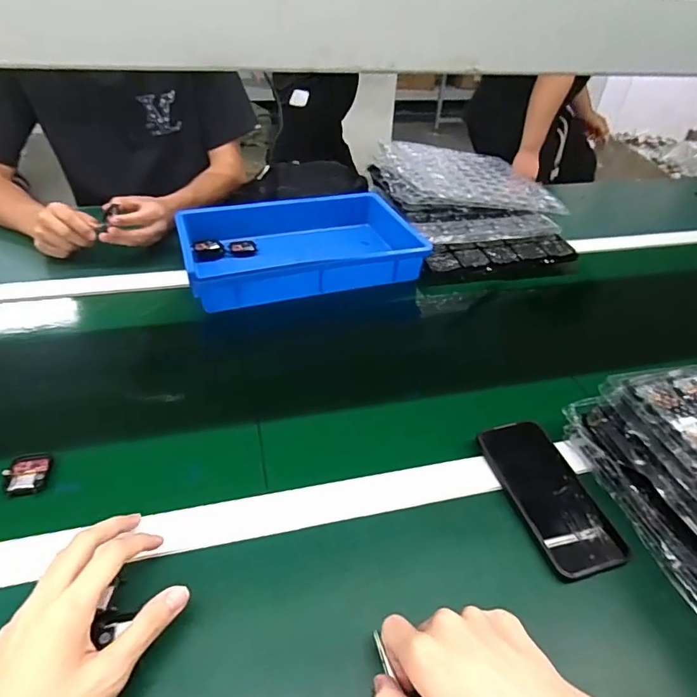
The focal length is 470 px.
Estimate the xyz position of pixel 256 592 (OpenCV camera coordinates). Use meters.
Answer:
(-0.075, 0.199, 0.387)

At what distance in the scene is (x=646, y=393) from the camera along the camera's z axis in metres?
0.451

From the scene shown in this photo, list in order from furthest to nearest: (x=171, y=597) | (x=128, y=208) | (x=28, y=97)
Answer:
1. (x=28, y=97)
2. (x=128, y=208)
3. (x=171, y=597)

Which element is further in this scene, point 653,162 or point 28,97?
point 653,162

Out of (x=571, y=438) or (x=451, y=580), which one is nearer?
(x=451, y=580)

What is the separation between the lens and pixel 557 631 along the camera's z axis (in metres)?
0.393

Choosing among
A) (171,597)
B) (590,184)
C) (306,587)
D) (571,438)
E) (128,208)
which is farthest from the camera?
(590,184)

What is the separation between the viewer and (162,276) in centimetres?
94.3

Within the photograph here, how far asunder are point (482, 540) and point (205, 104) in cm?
93.0

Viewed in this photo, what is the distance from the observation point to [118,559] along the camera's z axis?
1.123 feet

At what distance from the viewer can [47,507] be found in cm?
44.6

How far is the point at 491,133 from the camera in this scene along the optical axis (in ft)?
5.064

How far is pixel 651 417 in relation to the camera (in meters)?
0.436

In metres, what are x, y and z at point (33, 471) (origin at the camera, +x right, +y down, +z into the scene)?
(-0.309, 0.120, 0.465)

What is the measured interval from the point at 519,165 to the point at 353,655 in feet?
4.803

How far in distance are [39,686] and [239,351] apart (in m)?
0.821

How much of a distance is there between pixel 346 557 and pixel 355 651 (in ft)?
0.229

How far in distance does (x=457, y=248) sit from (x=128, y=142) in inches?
27.28

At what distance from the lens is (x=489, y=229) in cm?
84.1

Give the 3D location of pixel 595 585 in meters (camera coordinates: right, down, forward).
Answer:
(0.218, 0.209, 0.418)

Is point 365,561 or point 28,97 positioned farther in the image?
point 28,97

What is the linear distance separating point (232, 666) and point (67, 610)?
124mm

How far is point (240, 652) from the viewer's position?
35.7 cm
